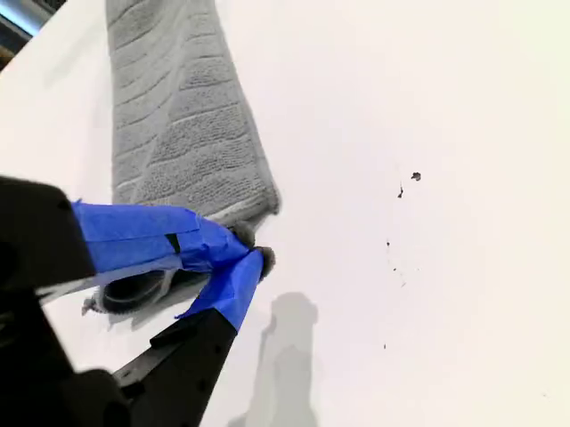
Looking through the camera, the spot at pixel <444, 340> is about 13.2 cm away.
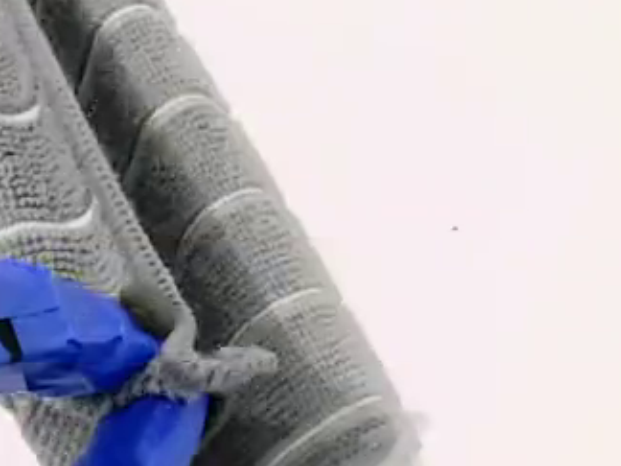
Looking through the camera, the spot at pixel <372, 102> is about 18.2 cm away.
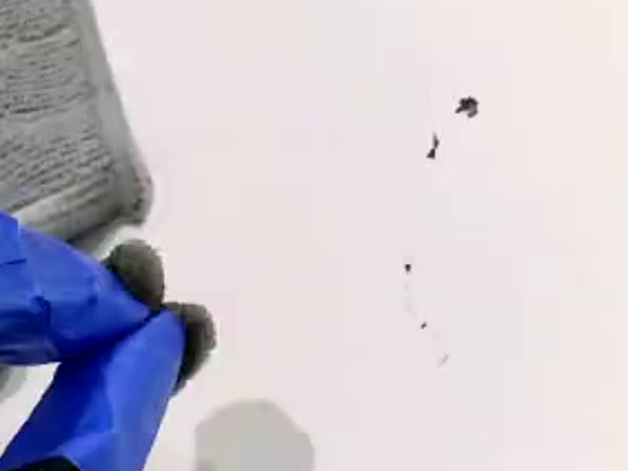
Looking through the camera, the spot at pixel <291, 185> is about 18.5 cm away.
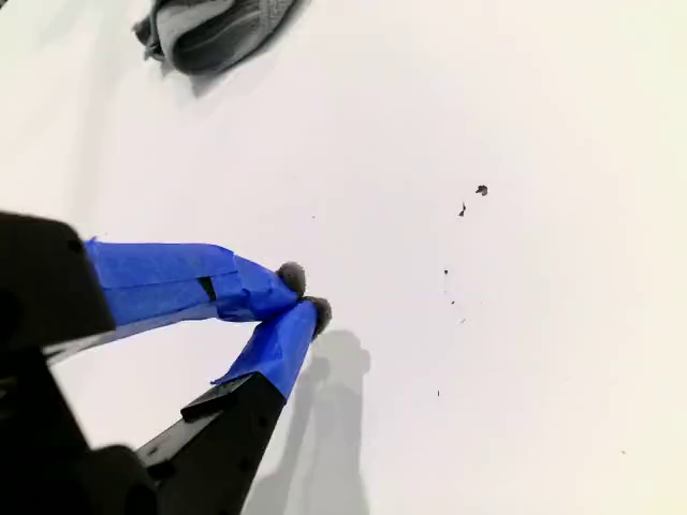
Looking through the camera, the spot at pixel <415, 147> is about 17.6 cm away.
